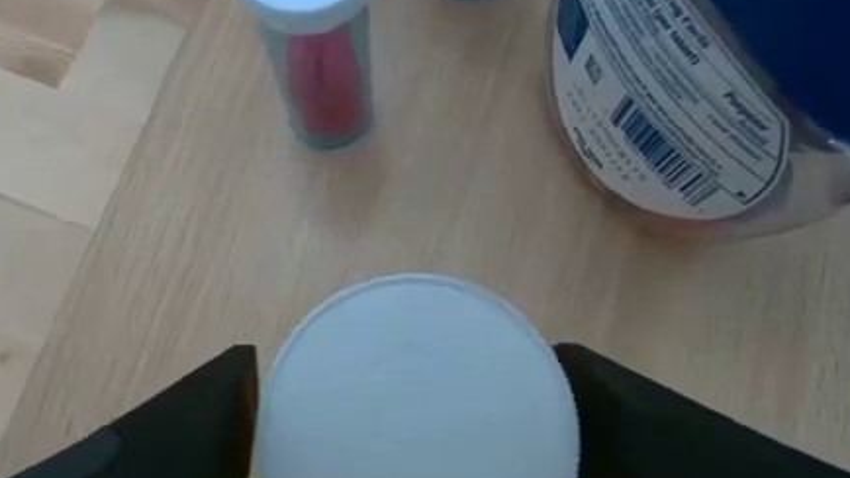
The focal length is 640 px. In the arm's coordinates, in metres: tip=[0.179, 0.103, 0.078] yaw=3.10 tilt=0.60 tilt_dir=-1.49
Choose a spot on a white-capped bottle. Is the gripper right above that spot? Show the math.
White-capped bottle: at (420, 437)
Where the gripper would land: (411, 372)
Error right in the picture ≈ 0.000 m
Error up in the picture ≈ -0.010 m
Picture right, in the arm's axes = (cos(yaw), sin(yaw)) = (cos(3.10), sin(3.10)) = (-0.999, 0.042)
Picture up, in the arm's axes = (-sin(yaw), cos(yaw)) = (-0.042, -0.999)
Move = error right × picture right + error up × picture up = 0.000 × (-0.999, 0.042) + (-0.010) × (-0.042, -0.999) = (0.000, 0.010) m
Target = tip + move = (0.179, 0.103) + (0.000, 0.010) = (0.179, 0.113) m
Length of the move = √(0.000² + 0.010²) = 0.010 m
Lined up (within 0.02 m)? 0.010 < 0.02, so yes
